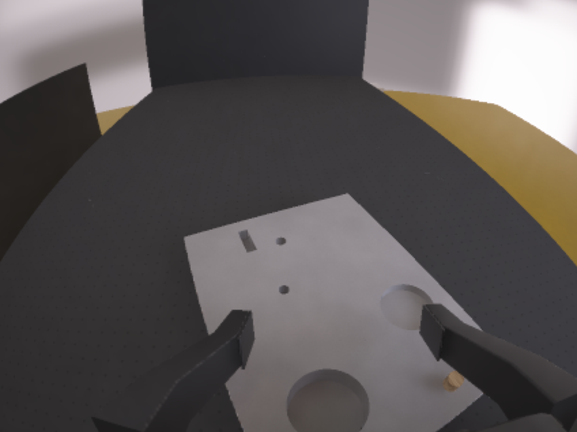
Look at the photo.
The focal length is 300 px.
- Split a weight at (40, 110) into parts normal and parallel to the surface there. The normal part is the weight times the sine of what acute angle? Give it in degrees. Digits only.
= 0
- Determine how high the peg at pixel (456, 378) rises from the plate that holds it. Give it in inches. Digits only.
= 0.3
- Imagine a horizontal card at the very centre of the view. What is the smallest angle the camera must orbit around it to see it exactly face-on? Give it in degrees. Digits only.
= 53
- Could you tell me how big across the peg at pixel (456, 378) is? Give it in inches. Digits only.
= 0.3
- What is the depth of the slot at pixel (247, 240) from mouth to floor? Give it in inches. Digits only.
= 0.3
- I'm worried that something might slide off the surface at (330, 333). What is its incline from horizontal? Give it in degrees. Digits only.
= 0
